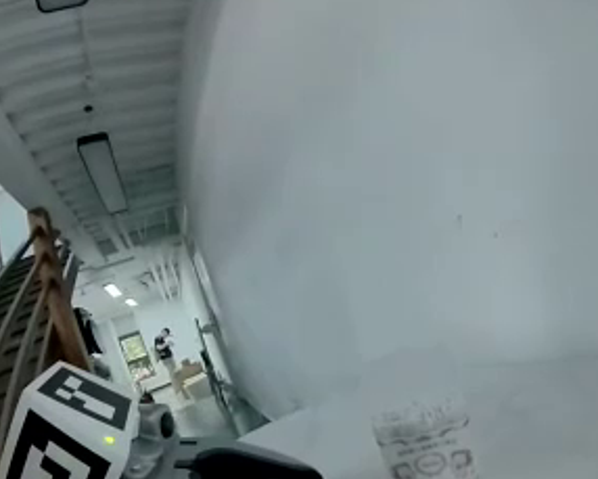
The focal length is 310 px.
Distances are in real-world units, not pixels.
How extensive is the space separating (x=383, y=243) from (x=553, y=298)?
13.43 inches

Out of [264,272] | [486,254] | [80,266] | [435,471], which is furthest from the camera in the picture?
[80,266]

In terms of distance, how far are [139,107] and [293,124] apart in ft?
6.022

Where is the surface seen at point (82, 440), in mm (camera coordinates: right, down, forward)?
(-104, 86, 113)

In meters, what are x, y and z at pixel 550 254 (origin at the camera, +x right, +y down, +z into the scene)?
(0.313, 0.002, 0.329)

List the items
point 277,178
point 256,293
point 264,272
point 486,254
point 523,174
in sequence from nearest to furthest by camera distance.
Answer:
point 523,174 → point 486,254 → point 277,178 → point 264,272 → point 256,293

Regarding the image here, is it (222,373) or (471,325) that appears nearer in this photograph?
(471,325)

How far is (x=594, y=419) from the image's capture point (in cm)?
17.2

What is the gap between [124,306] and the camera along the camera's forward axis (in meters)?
3.438

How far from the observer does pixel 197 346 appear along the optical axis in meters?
3.552

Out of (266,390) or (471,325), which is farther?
(266,390)

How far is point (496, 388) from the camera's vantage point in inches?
11.98

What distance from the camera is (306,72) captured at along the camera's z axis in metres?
0.753

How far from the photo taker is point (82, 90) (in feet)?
5.950

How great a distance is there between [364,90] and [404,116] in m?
0.116

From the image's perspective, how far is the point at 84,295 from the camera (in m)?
3.309

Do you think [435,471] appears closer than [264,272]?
Yes

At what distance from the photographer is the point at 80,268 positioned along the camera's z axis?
130.92 inches

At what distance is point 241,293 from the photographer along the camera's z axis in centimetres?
181.7

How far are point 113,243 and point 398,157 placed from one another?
3.643 meters

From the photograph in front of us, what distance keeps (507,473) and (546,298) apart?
0.860 feet

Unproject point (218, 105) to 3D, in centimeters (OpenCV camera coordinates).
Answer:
(-35.5, -59.7, 140.5)

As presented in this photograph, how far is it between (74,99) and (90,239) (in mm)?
1962
